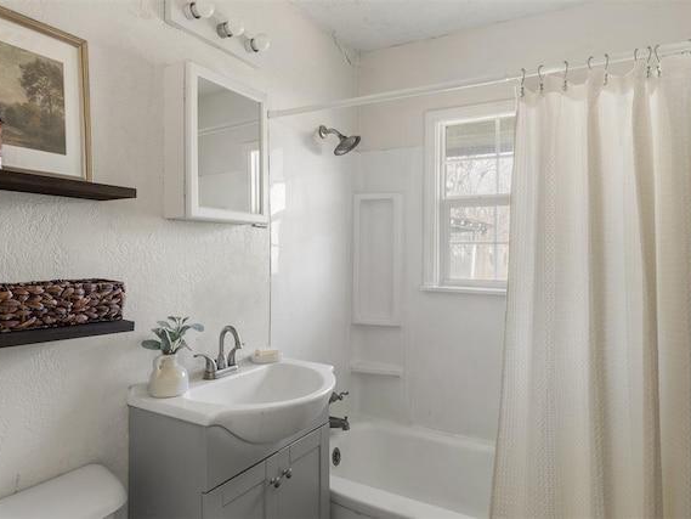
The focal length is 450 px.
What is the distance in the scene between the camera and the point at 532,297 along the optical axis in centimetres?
158

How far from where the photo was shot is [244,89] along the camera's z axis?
1.73 meters

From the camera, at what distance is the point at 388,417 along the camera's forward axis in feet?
9.03

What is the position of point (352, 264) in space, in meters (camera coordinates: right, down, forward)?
(0.04, 0.03, 2.82)

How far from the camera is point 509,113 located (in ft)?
8.11

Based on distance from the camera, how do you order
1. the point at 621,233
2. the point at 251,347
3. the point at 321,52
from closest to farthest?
the point at 621,233
the point at 251,347
the point at 321,52

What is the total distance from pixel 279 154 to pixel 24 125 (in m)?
1.18

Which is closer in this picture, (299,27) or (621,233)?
(621,233)

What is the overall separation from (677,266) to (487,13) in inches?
66.2

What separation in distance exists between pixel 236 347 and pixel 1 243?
0.83 meters

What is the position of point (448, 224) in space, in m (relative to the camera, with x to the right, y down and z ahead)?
(0.61, -0.21, 2.68)

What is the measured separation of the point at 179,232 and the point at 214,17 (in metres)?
0.85

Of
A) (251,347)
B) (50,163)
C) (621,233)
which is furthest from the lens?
(251,347)

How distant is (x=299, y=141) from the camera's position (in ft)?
7.60

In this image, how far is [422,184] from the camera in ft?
8.77

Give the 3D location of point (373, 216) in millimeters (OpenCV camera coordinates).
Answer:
(172, -265, 2802)

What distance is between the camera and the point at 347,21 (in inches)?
96.2

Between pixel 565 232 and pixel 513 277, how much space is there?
23cm

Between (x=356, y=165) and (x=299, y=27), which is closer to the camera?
(x=299, y=27)

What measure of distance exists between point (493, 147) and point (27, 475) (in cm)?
251

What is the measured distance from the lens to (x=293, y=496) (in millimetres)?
1598

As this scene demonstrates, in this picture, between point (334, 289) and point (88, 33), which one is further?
point (334, 289)

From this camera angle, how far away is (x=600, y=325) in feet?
4.91
